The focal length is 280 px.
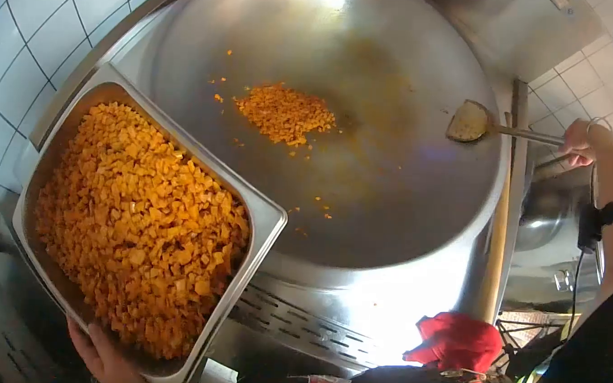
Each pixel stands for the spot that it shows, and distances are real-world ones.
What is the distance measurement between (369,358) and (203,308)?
1.125 ft

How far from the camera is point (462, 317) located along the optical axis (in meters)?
0.460

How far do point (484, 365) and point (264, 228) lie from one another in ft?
1.639

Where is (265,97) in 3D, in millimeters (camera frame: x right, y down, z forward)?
(-115, -243, 697)

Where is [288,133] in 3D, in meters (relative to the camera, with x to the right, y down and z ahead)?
(-0.051, -0.149, 0.719)

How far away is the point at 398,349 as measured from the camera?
465mm

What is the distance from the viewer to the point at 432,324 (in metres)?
0.479

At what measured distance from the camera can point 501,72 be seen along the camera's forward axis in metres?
0.756

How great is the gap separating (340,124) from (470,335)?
0.635m

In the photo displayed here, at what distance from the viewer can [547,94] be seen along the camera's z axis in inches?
29.72

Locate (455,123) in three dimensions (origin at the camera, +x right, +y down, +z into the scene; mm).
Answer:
(407, -194, 677)

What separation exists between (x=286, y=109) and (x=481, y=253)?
1.984 ft

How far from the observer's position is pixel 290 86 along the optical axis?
770 mm

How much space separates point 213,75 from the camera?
0.607m

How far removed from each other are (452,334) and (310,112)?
0.651 meters

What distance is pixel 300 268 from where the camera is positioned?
490mm

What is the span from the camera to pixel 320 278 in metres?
0.486
